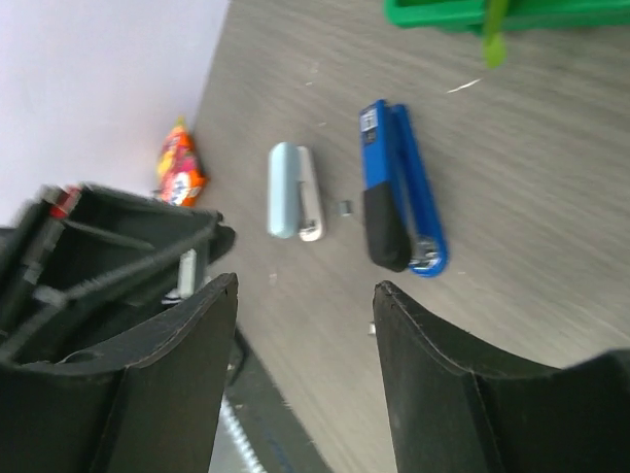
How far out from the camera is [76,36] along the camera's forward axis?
21.83 inches

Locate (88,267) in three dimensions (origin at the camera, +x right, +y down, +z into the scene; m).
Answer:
(-0.120, 0.016, 0.210)

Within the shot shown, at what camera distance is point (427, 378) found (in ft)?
0.270

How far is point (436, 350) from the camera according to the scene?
0.081 metres

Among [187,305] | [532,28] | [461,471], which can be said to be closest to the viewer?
[461,471]

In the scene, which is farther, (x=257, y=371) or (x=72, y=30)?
(x=72, y=30)

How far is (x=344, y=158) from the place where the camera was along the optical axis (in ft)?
1.335

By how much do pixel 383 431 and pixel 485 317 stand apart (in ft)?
0.483

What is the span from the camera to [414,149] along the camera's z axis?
1.108ft

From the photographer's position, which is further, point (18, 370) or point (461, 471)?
point (461, 471)

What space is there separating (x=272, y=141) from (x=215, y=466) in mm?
461

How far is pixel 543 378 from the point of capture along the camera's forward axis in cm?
4.3

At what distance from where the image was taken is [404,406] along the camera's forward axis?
0.101 meters

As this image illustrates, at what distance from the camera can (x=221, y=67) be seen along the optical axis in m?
0.592

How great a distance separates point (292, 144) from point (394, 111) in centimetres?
12.0

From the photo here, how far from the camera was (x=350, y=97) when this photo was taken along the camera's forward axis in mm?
403

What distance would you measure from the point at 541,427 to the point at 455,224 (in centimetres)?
28.4

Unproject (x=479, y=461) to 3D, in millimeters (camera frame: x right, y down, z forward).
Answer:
(26, 36, 64)

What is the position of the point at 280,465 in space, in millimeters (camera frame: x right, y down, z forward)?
(-40, 267, 466)

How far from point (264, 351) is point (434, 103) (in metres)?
0.341

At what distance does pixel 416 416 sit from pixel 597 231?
22.4cm

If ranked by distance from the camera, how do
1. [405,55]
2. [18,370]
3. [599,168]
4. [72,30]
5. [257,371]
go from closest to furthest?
[18,370] < [599,168] < [405,55] < [257,371] < [72,30]

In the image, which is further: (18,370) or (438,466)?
(438,466)
